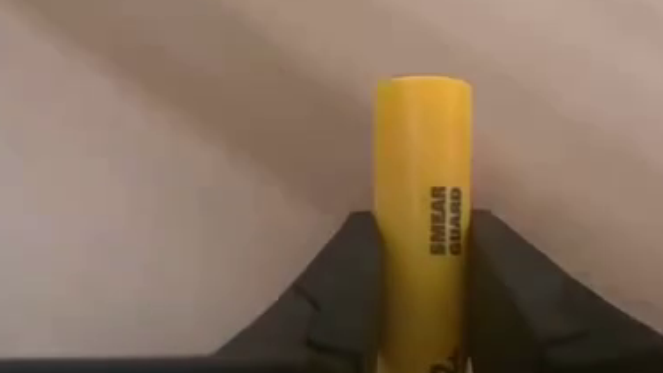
| the yellow marker seen at 426,198 observed depth | 92 mm |
| the surface at 527,265 camera range | 81 mm |
| larger camera distance the surface at 330,102 or the surface at 362,263 | The surface at 330,102 |
| the surface at 555,343 distance from lens | 62 mm |
| the surface at 48,269 depth value | 128 mm |
| the surface at 644,302 depth value | 129 mm |
